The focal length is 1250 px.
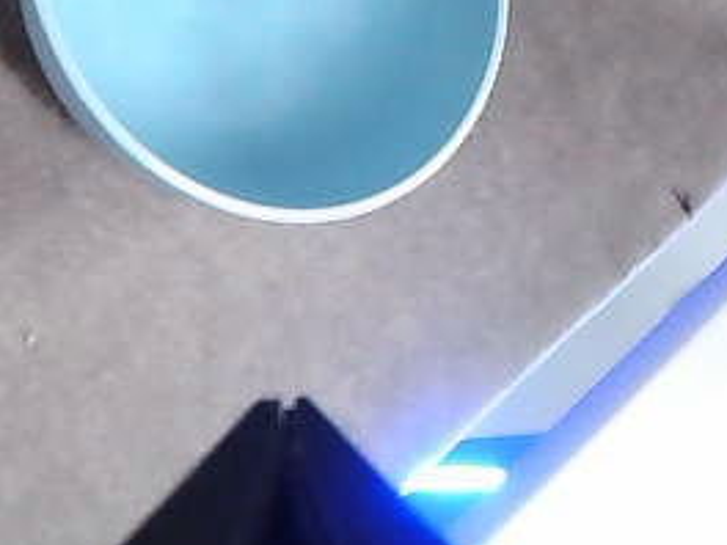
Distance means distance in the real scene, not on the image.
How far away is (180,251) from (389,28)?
7.9 centimetres

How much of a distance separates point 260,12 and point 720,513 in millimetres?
211

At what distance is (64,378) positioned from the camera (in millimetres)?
299

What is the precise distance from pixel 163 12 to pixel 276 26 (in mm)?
30

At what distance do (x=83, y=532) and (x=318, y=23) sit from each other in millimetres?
141

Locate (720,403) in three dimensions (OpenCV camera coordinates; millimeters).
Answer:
(111, 40, 405)

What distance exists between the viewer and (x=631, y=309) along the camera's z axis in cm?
39.1

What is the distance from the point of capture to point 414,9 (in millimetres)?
315

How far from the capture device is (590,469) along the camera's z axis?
1.240ft

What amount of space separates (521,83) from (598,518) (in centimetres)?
13.0

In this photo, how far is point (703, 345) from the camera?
0.404 metres

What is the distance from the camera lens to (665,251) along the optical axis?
0.397 m

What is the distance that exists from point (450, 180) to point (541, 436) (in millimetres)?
80

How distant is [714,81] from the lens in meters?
0.412

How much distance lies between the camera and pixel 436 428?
35.0 centimetres

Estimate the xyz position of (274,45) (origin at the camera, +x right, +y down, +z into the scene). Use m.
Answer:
(-0.023, -0.060, 0.323)

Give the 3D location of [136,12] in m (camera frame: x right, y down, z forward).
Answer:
(-0.057, -0.066, 0.309)

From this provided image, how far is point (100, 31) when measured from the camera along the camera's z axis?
0.990 feet
